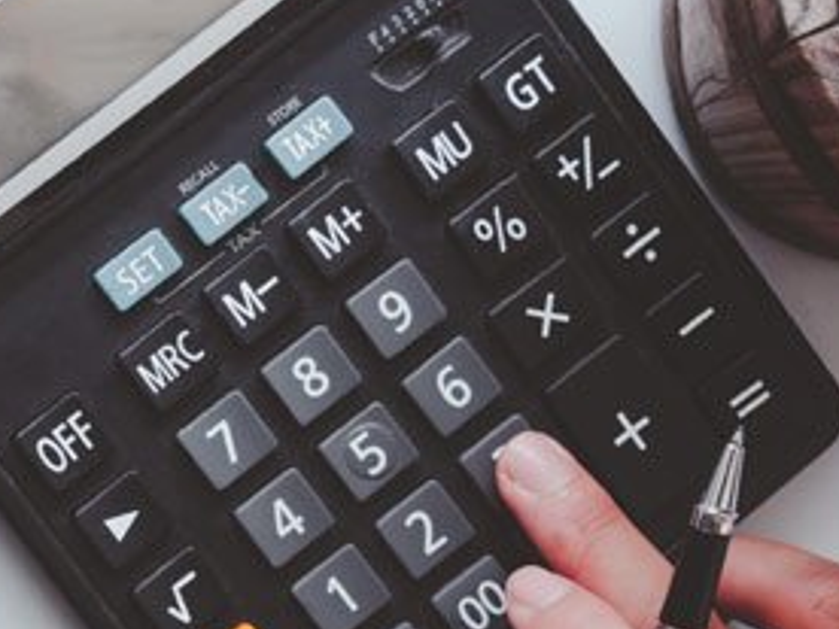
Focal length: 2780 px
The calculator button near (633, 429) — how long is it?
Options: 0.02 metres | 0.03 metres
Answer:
0.03 metres
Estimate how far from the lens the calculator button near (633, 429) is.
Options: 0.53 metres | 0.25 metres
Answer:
0.53 metres
